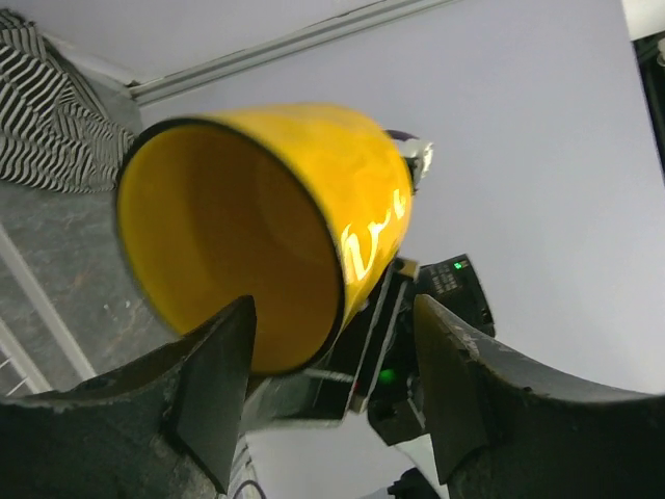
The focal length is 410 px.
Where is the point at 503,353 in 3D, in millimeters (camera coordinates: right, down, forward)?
(37, 23, 90)

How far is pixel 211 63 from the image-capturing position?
0.80 m

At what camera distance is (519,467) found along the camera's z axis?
6.4 cm

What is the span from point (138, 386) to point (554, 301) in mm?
836

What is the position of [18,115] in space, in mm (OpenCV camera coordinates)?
(-388, -161, 485)

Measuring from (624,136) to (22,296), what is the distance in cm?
97.1

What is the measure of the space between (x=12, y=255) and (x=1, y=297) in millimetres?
130

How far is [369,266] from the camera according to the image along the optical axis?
0.417 ft

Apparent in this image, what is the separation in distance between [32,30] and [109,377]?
2.121 ft

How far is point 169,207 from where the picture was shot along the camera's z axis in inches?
6.09

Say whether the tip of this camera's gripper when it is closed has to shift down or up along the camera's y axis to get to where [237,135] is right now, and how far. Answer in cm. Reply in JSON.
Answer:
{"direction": "up", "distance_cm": 4.9}

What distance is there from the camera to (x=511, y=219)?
774 mm

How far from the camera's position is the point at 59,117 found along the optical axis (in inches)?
21.58

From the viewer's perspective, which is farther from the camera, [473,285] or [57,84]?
[57,84]

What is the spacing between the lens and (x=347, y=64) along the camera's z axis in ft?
2.61

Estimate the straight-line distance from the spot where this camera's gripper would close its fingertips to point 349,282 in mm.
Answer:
38

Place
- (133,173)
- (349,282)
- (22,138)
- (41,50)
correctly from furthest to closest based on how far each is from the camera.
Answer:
(41,50)
(22,138)
(133,173)
(349,282)

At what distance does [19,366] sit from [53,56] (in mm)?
412

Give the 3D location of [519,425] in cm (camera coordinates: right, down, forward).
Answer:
(2.8, 2.7, 6.2)

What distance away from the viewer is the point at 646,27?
182.4cm

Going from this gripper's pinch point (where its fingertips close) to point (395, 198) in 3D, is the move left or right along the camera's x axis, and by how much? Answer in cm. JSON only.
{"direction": "right", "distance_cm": 2.3}

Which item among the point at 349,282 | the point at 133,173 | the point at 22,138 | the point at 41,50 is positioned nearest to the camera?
the point at 349,282

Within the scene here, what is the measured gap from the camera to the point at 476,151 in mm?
776

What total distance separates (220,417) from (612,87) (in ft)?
2.96

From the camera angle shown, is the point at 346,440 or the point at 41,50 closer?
the point at 41,50

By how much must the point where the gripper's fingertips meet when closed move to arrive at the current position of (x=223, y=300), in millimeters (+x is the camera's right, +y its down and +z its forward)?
(-45, 2, 16)

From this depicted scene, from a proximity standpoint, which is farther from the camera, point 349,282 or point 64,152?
point 64,152
